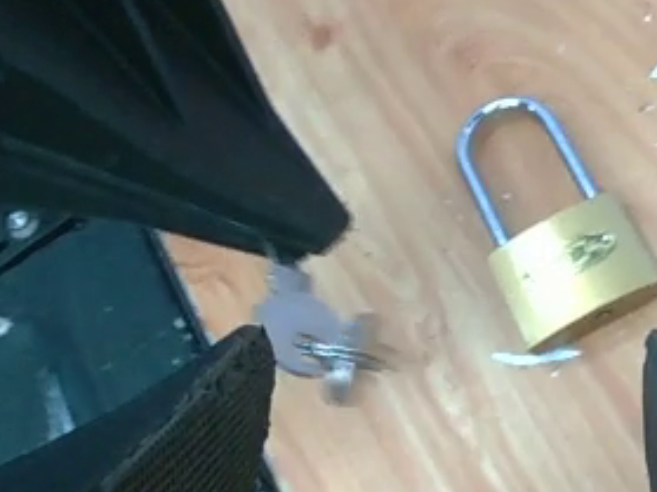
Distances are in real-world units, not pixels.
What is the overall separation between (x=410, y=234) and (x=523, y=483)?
0.120 m

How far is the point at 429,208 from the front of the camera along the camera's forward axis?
0.433 meters

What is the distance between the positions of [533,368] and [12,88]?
26.0 centimetres

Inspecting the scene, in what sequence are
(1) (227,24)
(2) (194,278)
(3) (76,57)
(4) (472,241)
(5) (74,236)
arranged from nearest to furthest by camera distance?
1. (3) (76,57)
2. (1) (227,24)
3. (4) (472,241)
4. (2) (194,278)
5. (5) (74,236)

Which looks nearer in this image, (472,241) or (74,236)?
(472,241)

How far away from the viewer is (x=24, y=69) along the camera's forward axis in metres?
0.161

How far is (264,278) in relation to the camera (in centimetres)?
45.4

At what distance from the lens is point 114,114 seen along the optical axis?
0.175 m

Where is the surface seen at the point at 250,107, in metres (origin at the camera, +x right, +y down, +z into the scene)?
(-0.014, -0.028, 0.207)

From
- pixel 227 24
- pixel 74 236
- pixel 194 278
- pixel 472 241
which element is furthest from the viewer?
pixel 74 236

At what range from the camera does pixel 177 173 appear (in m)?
0.183

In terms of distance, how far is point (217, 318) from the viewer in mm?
456

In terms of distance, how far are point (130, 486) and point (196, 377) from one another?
0.029 m

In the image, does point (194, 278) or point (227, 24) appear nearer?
point (227, 24)

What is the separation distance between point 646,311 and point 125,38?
24.7 centimetres

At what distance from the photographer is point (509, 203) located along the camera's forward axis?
0.418 metres

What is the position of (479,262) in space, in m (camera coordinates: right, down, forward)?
(0.063, 0.007, 0.411)

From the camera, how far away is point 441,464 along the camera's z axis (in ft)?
1.244

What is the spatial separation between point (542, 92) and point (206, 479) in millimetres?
348

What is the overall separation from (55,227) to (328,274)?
14.9cm

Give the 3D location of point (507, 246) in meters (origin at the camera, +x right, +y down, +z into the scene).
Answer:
(0.071, 0.000, 0.391)

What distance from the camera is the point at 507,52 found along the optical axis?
0.453 meters

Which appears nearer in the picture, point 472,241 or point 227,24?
point 227,24
